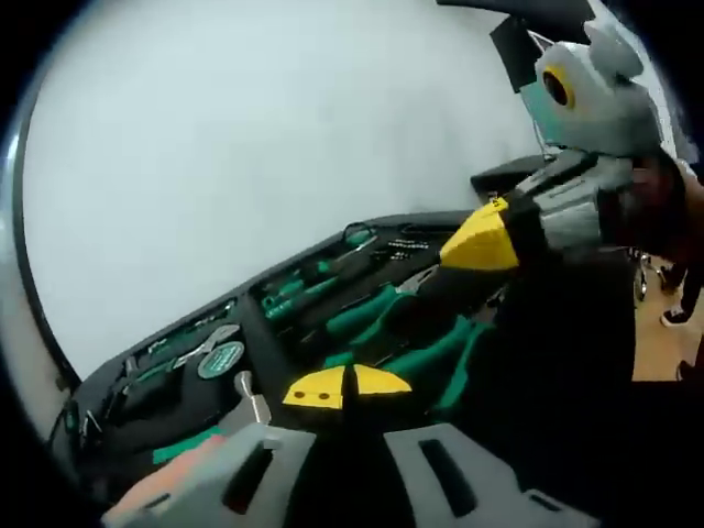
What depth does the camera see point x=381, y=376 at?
Point x=381, y=376 sits about 9.5cm away.
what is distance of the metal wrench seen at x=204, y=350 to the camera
19.9cm or so.
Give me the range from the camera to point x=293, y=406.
Around 7.1cm.
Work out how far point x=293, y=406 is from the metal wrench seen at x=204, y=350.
Looks like 19.6cm.
